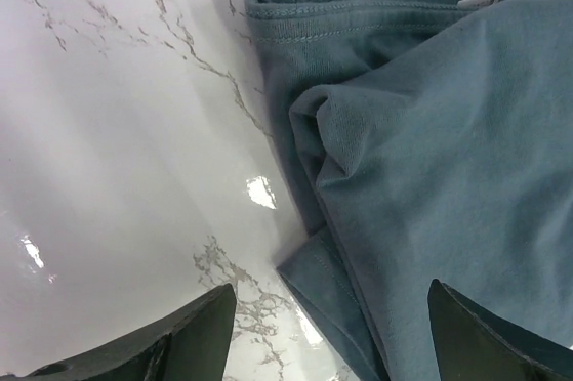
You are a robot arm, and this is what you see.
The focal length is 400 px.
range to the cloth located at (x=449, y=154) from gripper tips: 8.4 centimetres
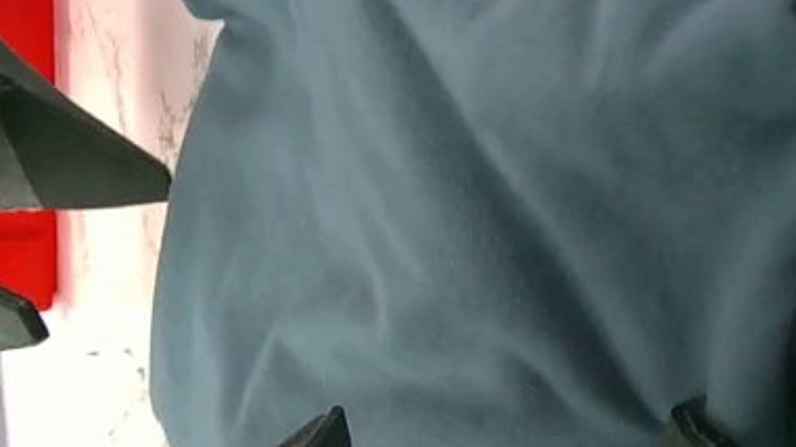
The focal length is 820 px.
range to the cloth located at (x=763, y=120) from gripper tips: 7.3 centimetres
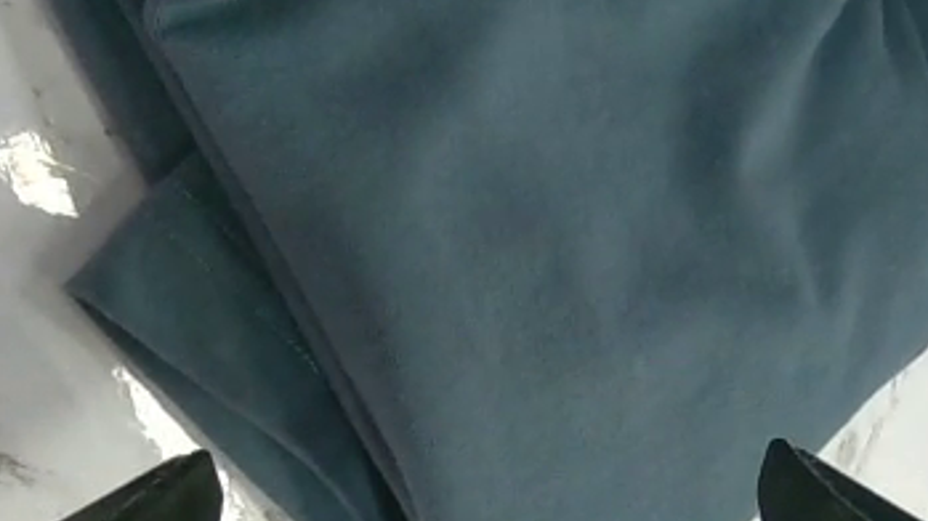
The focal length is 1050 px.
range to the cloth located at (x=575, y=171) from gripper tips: 5.8 centimetres
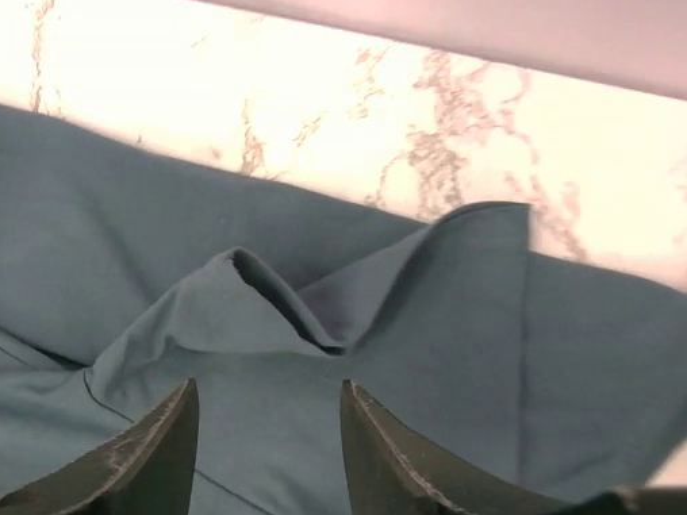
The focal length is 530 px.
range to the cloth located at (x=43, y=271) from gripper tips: 22.2 centimetres
